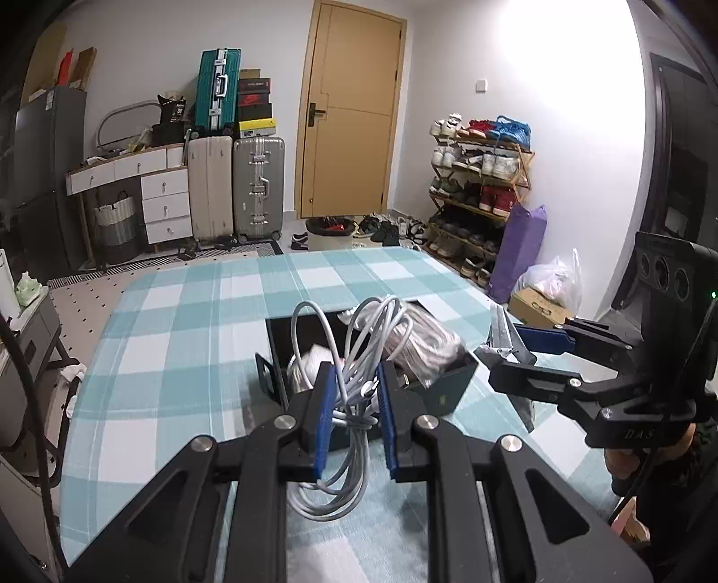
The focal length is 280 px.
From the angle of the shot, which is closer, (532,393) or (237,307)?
(532,393)

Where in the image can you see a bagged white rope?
(426,341)

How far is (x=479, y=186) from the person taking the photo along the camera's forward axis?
4.917ft

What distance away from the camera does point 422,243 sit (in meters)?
2.005

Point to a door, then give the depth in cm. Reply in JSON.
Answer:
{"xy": [350, 112], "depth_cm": 202.8}

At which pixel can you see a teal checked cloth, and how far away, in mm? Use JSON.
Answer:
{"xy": [180, 341], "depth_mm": 313}

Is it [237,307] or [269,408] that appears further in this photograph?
[237,307]

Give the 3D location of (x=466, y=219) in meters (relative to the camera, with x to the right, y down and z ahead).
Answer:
(0.734, -0.530, 1.704)

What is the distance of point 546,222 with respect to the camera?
1.240m

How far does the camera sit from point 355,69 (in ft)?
5.881

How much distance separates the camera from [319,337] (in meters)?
0.285

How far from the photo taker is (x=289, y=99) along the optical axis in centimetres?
175.9

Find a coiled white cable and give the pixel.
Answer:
[346, 453]

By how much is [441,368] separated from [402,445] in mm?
161

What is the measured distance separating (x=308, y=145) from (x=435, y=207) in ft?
3.923

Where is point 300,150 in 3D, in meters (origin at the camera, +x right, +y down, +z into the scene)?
(-0.478, -1.246, 2.053)

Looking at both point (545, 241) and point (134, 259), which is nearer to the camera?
point (545, 241)

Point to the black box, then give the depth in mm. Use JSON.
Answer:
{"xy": [449, 390], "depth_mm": 235}

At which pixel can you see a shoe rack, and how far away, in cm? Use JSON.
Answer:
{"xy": [480, 189], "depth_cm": 145.6}

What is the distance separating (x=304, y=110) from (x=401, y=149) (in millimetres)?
1000

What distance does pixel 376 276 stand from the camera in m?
0.536

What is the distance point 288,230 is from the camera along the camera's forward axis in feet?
6.803

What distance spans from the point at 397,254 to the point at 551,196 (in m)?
1.208
